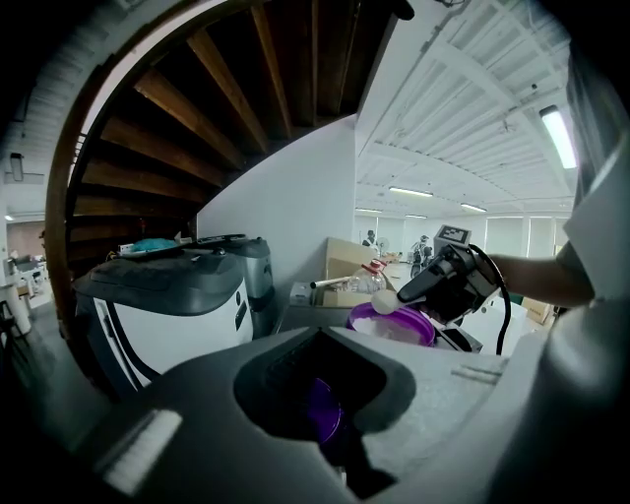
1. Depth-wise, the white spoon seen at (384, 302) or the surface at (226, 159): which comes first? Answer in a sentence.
I'd say the white spoon seen at (384, 302).
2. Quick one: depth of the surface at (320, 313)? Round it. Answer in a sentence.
It's about 2 feet away.
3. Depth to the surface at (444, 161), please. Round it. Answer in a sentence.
The depth is 6 feet.
